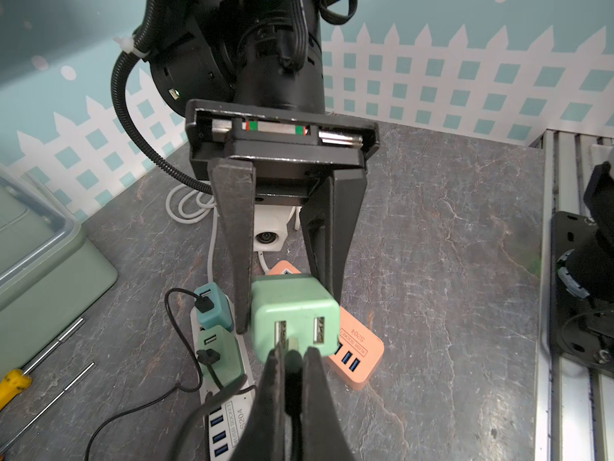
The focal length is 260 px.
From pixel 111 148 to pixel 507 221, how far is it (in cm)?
73.9

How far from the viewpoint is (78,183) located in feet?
1.622

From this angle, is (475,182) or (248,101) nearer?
(248,101)

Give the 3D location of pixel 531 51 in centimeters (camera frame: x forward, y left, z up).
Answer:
(44.0, -37.1, 27.8)

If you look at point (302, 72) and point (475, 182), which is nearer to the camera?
point (302, 72)

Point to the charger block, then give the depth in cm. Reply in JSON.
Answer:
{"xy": [294, 315], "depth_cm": 11.8}

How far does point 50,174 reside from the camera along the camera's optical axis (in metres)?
0.452

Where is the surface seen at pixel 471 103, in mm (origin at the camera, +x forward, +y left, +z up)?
(533, -331, 241)

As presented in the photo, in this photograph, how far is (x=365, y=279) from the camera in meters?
0.350

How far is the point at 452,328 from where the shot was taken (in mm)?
303

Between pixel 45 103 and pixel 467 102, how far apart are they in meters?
0.789

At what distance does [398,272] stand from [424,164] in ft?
0.750

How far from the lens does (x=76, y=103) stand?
17.90 inches

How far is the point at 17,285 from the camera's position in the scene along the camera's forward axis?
0.264 meters

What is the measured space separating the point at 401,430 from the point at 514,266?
23.8 cm

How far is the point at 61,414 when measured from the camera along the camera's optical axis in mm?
283

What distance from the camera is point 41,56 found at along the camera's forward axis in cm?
39.6

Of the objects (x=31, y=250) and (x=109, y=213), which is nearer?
(x=31, y=250)
